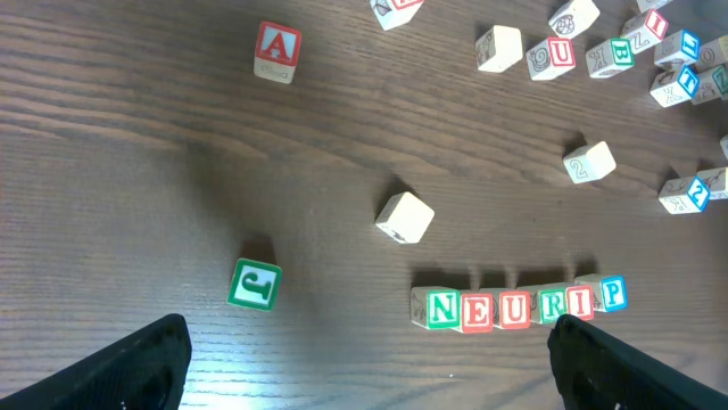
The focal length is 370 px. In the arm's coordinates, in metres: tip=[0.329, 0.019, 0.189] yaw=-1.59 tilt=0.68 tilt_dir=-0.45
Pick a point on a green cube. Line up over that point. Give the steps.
Green cube: at (256, 278)
Where the gripper would land: (279, 285)
Offset right in the image: about -0.019 m
Offset up in the image: about 0.007 m
Image right, in the arm's axes = (cos(yaw), sin(yaw)) = (cos(-1.59), sin(-1.59)) = (-0.019, -1.000)
Image up, in the arm's axes = (-sin(yaw), cos(yaw)) = (1.000, -0.019)
Move = offset right * image right + offset up * image up = -0.019 * (-0.019, -1.000) + 0.007 * (1.000, -0.019) = (0.007, 0.019) m
Target = tip + move = (0.329, 0.019) + (0.007, 0.019) = (0.336, 0.038) m
Length of the move = sqrt(0.007^2 + 0.019^2) = 0.02025 m
Lined up to begin with (within 0.02 m)? 0.02025 >= 0.02, so no
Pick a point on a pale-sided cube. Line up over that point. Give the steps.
Pale-sided cube: at (498, 46)
Where the gripper would land: (279, 285)
Offset right in the image: about 0.180 m
Offset up in the image: about 0.213 m
Image right, in the arm's axes = (cos(yaw), sin(yaw)) = (cos(-1.59), sin(-1.59)) = (-0.019, -1.000)
Image up, in the arm's axes = (-sin(yaw), cos(yaw)) = (1.000, -0.019)
Move = offset right * image right + offset up * image up = 0.180 * (-0.019, -1.000) + 0.213 * (1.000, -0.019) = (0.210, -0.184) m
Target = tip + move = (0.329, 0.019) + (0.210, -0.184) = (0.539, -0.165) m
Length of the move = sqrt(0.210^2 + (-0.184)^2) = 0.279 m
Lined up to begin with (within 0.02 m)? 0.279 >= 0.02, so no
